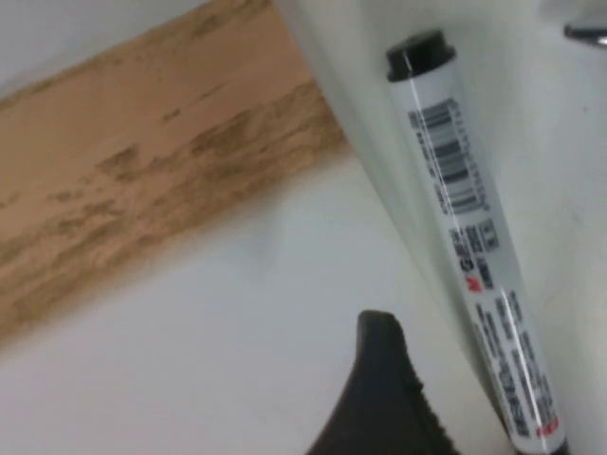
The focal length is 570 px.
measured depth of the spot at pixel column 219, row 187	131 mm
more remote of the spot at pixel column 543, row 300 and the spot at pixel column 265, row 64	The spot at pixel column 543, row 300
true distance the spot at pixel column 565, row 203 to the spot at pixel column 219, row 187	85 mm
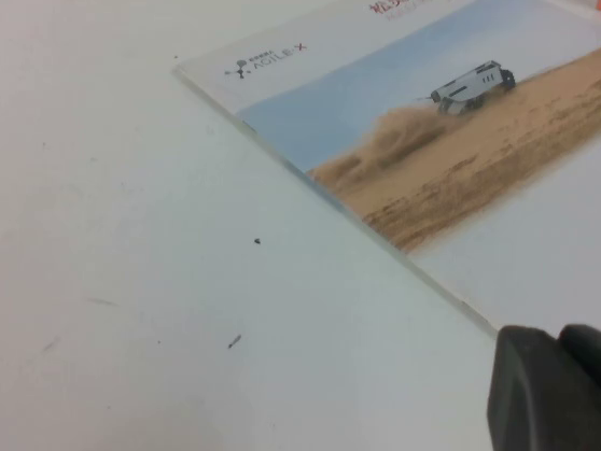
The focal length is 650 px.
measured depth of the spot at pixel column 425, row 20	393 mm
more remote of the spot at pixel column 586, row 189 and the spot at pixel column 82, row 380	The spot at pixel column 586, row 189
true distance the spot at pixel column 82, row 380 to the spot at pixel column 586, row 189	223 mm
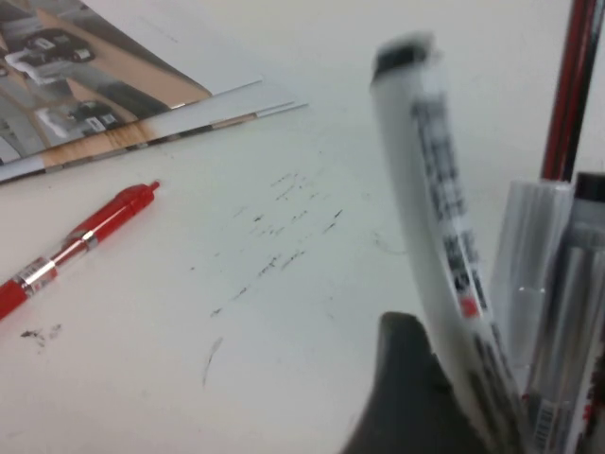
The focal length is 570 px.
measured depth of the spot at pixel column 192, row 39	465 mm
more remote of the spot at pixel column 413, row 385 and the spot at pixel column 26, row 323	The spot at pixel column 26, row 323
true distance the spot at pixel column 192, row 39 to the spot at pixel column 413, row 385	447 mm
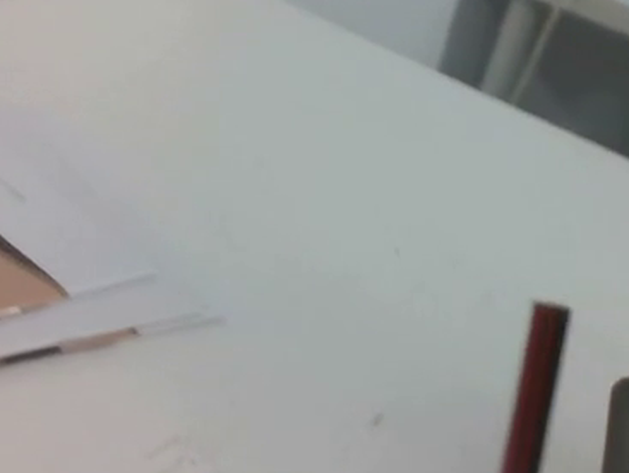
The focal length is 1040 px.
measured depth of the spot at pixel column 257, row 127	654 mm
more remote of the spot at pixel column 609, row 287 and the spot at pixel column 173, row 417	The spot at pixel column 609, row 287
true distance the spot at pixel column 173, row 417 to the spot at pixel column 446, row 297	177 mm
